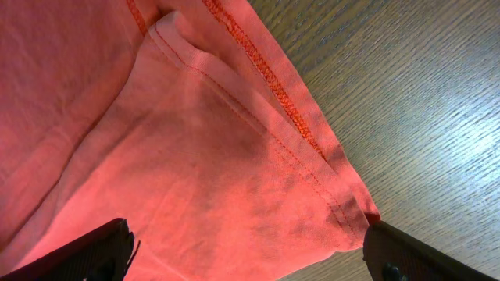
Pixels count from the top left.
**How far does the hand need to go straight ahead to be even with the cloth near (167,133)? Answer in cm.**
8.4

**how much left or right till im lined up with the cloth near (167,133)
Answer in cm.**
left by 5.4

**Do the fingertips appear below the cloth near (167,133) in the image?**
yes

